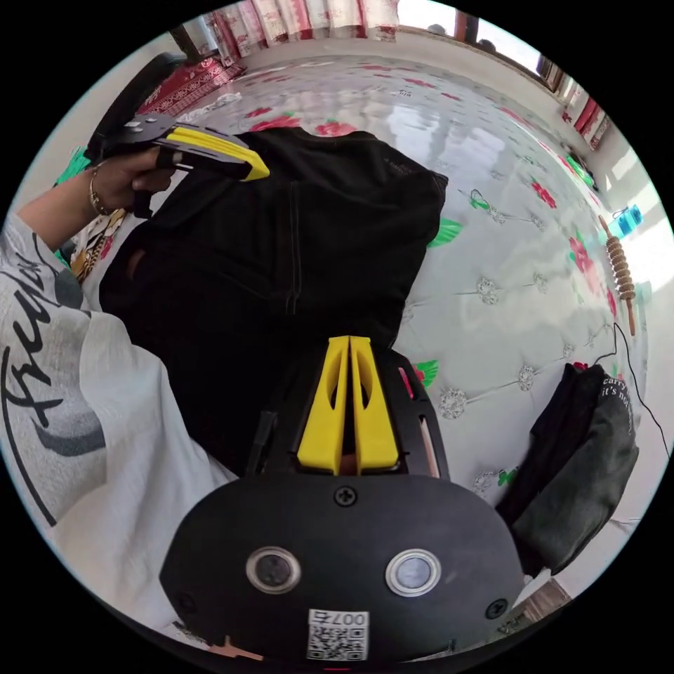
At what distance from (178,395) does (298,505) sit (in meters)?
0.261

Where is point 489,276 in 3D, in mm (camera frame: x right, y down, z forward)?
(194, -90, 202)

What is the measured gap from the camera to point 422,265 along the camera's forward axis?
0.208 metres

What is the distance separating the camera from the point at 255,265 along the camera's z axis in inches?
8.42

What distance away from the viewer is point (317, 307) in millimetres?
199

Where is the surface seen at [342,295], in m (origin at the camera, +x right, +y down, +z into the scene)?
(0.003, -0.051, 0.197)

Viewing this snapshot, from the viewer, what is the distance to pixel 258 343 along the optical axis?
0.675 feet

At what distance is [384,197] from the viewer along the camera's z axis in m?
0.211

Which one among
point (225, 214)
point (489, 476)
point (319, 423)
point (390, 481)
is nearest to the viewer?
point (390, 481)

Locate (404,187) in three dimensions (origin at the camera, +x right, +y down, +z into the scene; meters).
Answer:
(0.087, -0.213, 0.207)

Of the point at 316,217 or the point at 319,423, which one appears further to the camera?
the point at 316,217

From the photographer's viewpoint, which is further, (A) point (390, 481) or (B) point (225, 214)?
(B) point (225, 214)

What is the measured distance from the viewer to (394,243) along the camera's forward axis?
0.198m

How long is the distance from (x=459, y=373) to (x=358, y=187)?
10.59 inches

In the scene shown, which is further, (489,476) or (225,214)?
(225,214)

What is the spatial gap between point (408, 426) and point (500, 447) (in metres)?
0.234

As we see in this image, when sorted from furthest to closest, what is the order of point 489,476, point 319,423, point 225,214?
point 225,214 > point 489,476 > point 319,423

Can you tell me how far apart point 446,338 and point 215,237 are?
12.98 inches

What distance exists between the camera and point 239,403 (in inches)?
7.94

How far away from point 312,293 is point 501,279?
0.245m

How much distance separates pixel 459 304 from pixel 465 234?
0.107 m

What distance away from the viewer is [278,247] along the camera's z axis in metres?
0.214

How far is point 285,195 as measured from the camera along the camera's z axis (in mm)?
223
